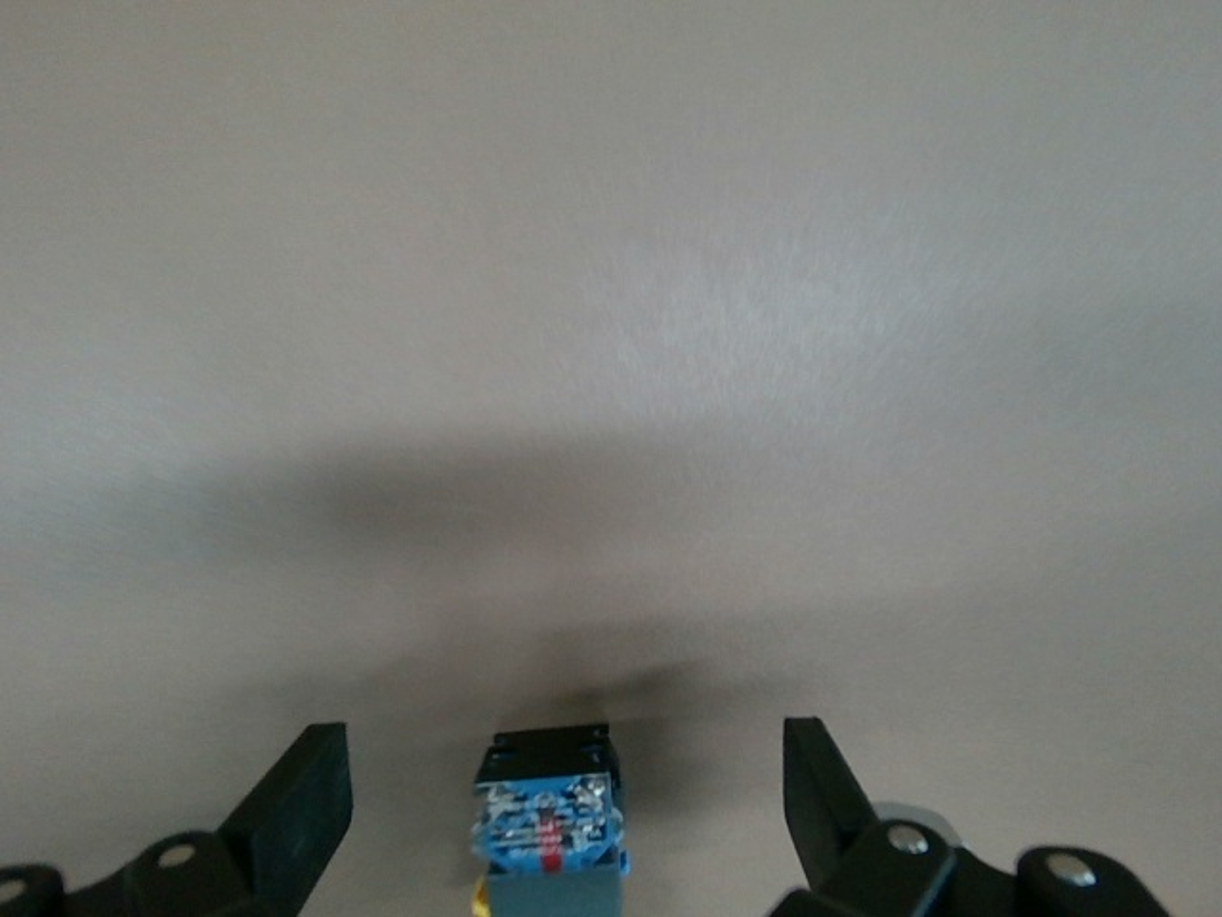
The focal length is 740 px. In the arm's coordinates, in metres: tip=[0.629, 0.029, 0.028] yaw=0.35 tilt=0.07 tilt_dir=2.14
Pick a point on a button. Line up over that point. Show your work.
Button: pixel (548, 810)
Where the gripper would land: (576, 676)
Offset right in the picture ≈ -0.006 m
Offset up in the picture ≈ -0.025 m
Picture right, in the arm's axes = (cos(yaw), sin(yaw)) = (cos(0.35), sin(0.35)) = (0.939, 0.343)
Picture up, in the arm's axes = (-sin(yaw), cos(yaw)) = (-0.343, 0.939)
Move = offset right × picture right + offset up × picture up = -0.006 × (0.939, 0.343) + (-0.025) × (-0.343, 0.939) = (0.003, -0.026) m
New position = tip + move = (0.629, 0.029) + (0.003, -0.026) = (0.632, 0.003) m
Distance to move = √(0.003² + (-0.026)²) = 0.026 m
Lined up before moving (within 0.02 m)? 0.026 ≥ 0.02, so no
